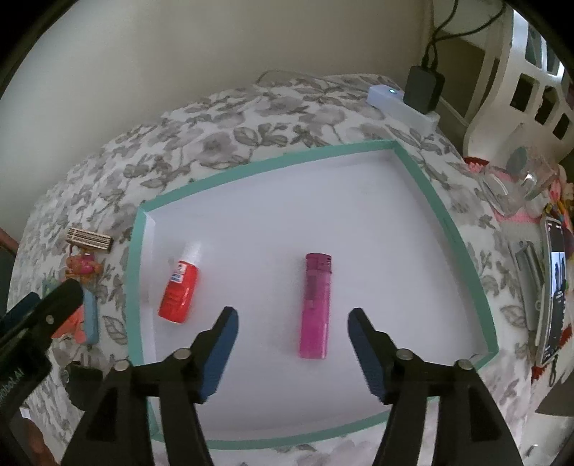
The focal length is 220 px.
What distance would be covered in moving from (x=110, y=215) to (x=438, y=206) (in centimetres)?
40.7

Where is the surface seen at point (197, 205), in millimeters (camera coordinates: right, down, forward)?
(-99, -50, 217)

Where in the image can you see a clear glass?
[517, 182]

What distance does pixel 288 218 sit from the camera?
199 millimetres

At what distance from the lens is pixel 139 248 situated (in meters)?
0.186

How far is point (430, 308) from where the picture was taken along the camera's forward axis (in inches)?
5.98

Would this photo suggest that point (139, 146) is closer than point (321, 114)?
No

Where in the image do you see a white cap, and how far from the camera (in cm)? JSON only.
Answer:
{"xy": [192, 252], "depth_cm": 17.8}

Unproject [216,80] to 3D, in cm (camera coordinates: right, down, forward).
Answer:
(-15.7, -36.4, 34.2)

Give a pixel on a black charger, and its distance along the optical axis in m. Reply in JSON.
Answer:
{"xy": [424, 89], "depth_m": 0.189}

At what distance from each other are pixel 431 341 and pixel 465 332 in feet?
0.125

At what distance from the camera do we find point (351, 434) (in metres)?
0.121

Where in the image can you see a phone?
(554, 290)

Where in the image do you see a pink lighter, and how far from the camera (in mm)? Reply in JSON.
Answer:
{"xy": [316, 305], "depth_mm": 156}

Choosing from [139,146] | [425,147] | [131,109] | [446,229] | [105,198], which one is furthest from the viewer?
[131,109]

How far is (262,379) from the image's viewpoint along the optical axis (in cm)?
14.6

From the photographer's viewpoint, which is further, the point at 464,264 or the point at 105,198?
the point at 105,198

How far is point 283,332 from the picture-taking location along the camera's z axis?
0.524 ft

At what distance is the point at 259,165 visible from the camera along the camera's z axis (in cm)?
19.9

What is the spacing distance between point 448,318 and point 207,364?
18.1 cm

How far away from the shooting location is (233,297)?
0.175 meters

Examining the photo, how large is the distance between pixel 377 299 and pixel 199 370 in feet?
0.458
